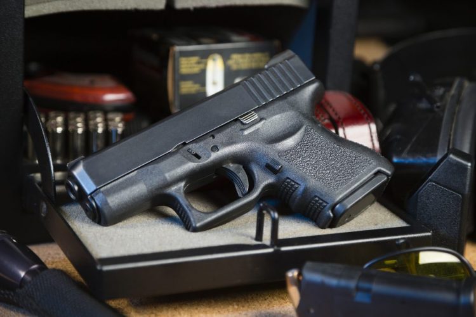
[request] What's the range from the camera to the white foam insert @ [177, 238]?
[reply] 57.2 cm.
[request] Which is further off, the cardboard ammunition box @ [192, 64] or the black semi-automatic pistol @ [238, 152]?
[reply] The cardboard ammunition box.
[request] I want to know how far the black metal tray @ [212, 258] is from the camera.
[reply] 55.6 cm.
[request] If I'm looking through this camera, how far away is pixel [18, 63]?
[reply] 62.5 cm.
